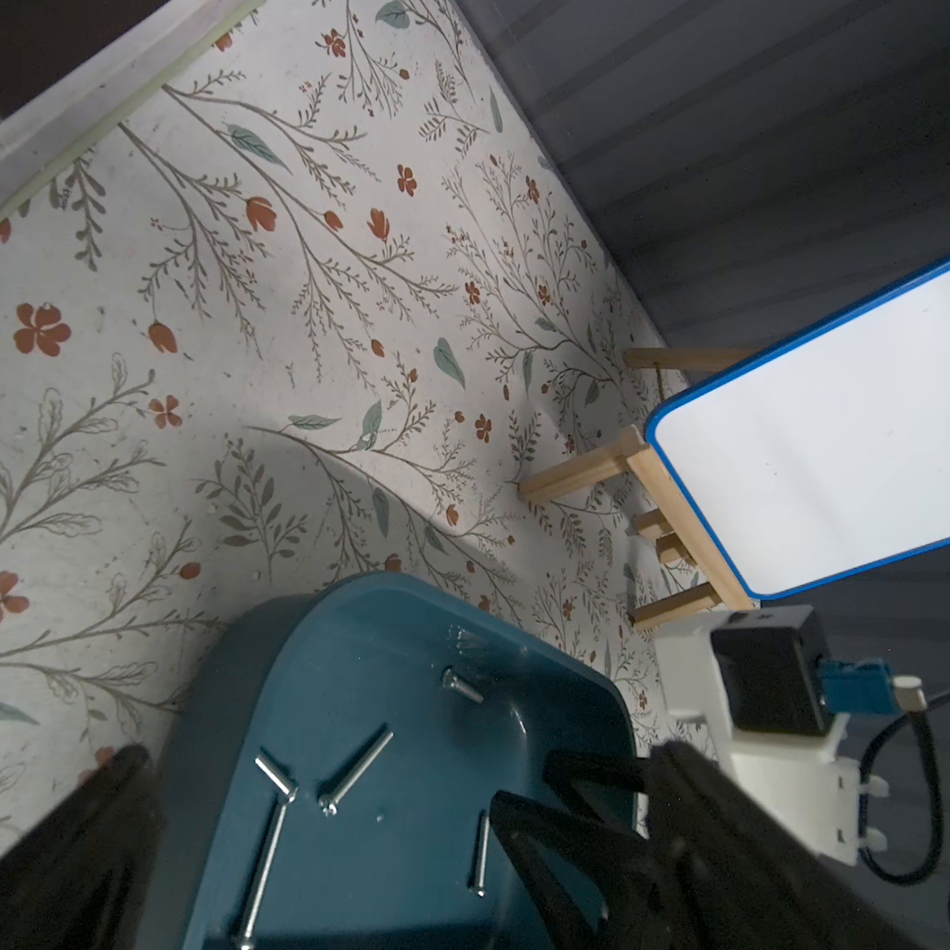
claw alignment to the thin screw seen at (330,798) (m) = left 0.03, then down 0.13
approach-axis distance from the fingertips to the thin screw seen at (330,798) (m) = 0.08
